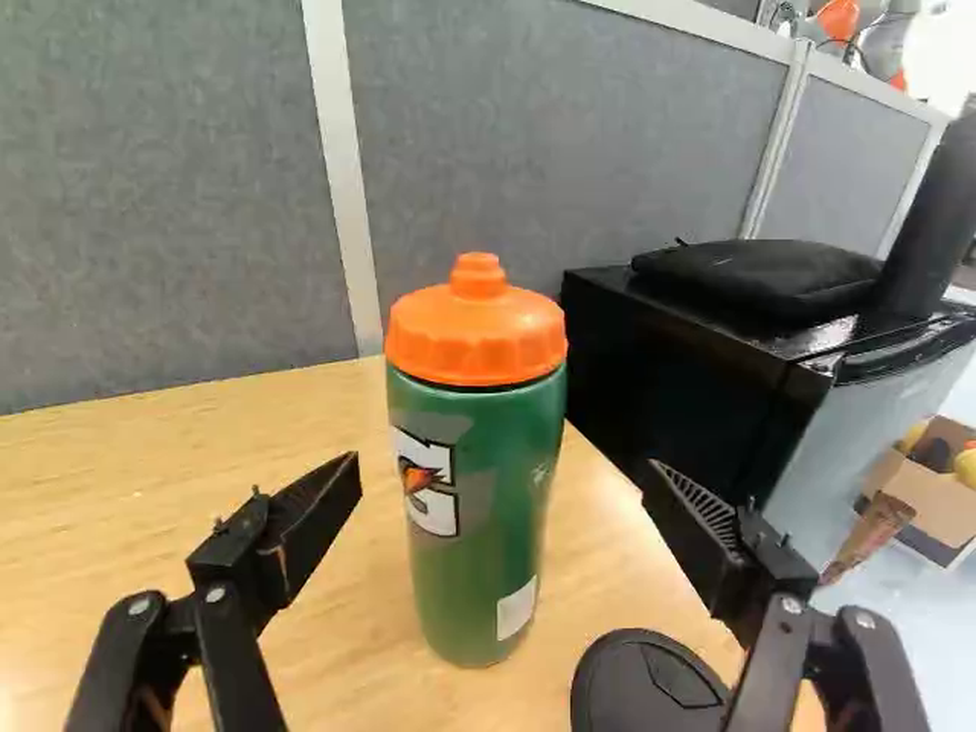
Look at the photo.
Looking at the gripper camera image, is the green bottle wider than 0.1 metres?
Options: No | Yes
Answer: No
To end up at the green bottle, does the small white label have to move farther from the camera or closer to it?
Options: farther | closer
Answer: closer
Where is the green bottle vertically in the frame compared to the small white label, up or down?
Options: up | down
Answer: up
